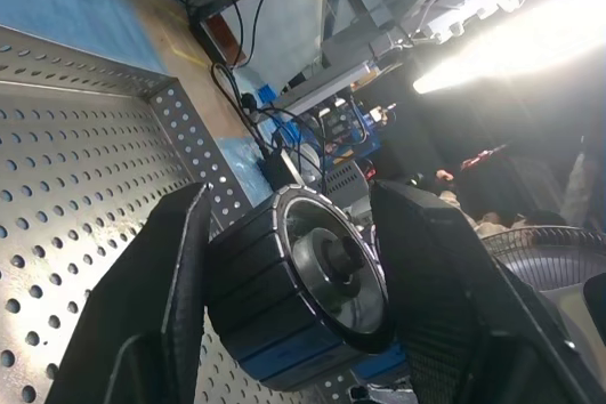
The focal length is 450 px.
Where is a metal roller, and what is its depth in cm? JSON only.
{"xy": [298, 291], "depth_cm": 8.6}
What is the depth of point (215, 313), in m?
0.09
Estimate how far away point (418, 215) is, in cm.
8.3
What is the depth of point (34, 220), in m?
0.21
